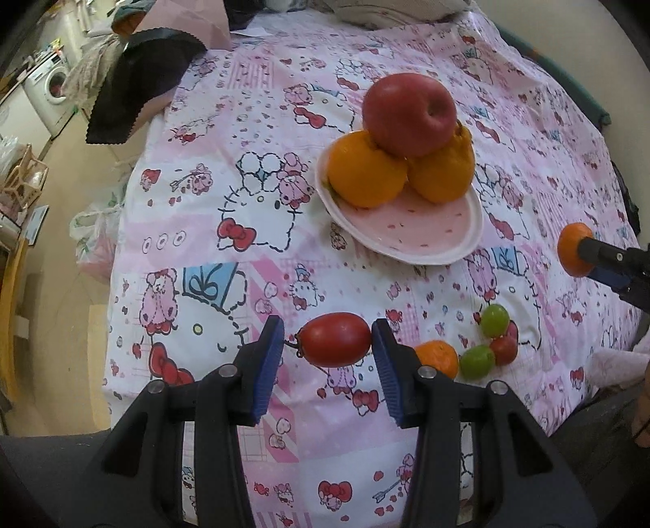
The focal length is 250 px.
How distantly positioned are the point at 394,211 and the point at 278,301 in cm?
15.7

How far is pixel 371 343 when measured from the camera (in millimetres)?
118

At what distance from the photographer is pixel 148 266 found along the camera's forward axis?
0.200 m

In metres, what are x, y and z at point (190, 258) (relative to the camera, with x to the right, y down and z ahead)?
(-0.124, -0.001, 0.205)

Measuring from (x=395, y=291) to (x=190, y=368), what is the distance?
0.626 feet

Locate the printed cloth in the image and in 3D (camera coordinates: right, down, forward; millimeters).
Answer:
(203, 244), at (-115, -15, 214)

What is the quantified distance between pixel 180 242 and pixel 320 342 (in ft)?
0.590

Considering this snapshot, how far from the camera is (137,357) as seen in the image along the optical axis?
16.1 centimetres

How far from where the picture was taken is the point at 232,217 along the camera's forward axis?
0.232 m

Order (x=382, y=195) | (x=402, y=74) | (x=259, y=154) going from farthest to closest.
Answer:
(x=259, y=154) > (x=382, y=195) > (x=402, y=74)

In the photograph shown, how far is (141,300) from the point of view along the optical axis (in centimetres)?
18.3

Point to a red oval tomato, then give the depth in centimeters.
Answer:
[335,339], 11.1 centimeters

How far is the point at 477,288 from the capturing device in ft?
0.766

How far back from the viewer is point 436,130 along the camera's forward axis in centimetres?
16.7

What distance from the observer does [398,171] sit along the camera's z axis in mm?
218

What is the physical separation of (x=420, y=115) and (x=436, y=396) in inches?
7.29

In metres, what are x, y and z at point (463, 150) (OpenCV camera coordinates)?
(0.137, -0.109, 0.206)

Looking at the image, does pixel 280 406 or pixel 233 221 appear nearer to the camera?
pixel 280 406

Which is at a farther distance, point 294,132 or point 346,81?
point 346,81

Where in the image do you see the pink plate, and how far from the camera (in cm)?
[406, 232], 25.3 cm
